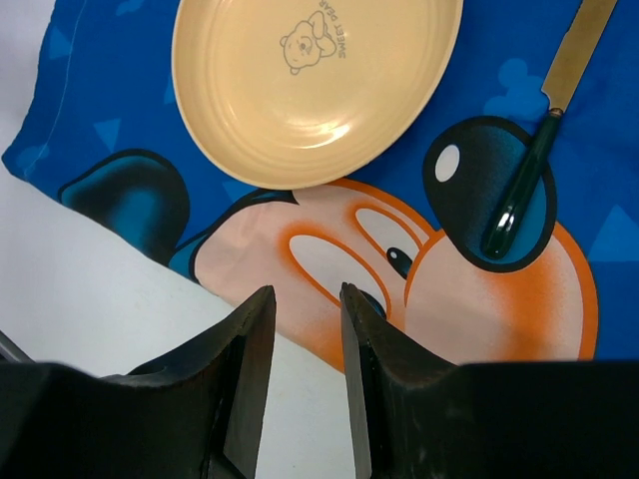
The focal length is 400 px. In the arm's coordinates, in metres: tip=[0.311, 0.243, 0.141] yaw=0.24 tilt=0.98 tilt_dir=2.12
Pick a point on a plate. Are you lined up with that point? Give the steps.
Plate: at (296, 90)
Spot straight below the gripper: (386, 278)
Error right in the picture: about -0.056 m
Error up in the picture: about 0.126 m
Picture right, in the arm's axes = (cos(yaw), sin(yaw)) = (cos(0.24), sin(0.24)) = (0.971, 0.238)
Picture up, in the arm's axes = (-sin(yaw), cos(yaw)) = (-0.238, 0.971)
Move = error right * picture right + error up * picture up = -0.056 * (0.971, 0.238) + 0.126 * (-0.238, 0.971) = (-0.084, 0.109) m
Goal = tip + move = (0.311, 0.243) + (-0.084, 0.109) = (0.227, 0.352) m
Distance to move = sqrt((-0.084)^2 + 0.109^2) = 0.138 m
Lined up (within 0.02 m)? 0.138 >= 0.02, so no
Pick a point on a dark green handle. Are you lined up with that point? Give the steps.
Dark green handle: at (511, 209)
Spot straight below the gripper: (386, 278)
Error right in the picture: about 0.074 m
Error up in the picture: about 0.040 m
Picture right, in the arm's axes = (cos(yaw), sin(yaw)) = (cos(0.24), sin(0.24)) = (0.971, 0.238)
Picture up, in the arm's axes = (-sin(yaw), cos(yaw)) = (-0.238, 0.971)
Move = error right * picture right + error up * picture up = 0.074 * (0.971, 0.238) + 0.040 * (-0.238, 0.971) = (0.062, 0.056) m
Goal = tip + move = (0.311, 0.243) + (0.062, 0.056) = (0.373, 0.299) m
Distance to move = sqrt(0.062^2 + 0.056^2) = 0.084 m
Lined up (within 0.02 m)? 0.084 >= 0.02, so no
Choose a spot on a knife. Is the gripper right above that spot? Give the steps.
Knife: at (580, 42)
Spot straight below the gripper: (386, 278)
Error right in the picture: about 0.107 m
Error up in the picture: about 0.123 m
Picture right, in the arm's axes = (cos(yaw), sin(yaw)) = (cos(0.24), sin(0.24)) = (0.971, 0.238)
Picture up, in the arm's axes = (-sin(yaw), cos(yaw)) = (-0.238, 0.971)
Move = error right * picture right + error up * picture up = 0.107 * (0.971, 0.238) + 0.123 * (-0.238, 0.971) = (0.075, 0.145) m
Goal = tip + move = (0.311, 0.243) + (0.075, 0.145) = (0.386, 0.388) m
Distance to move = sqrt(0.075^2 + 0.145^2) = 0.163 m
Lined up (within 0.02 m)? 0.163 >= 0.02, so no
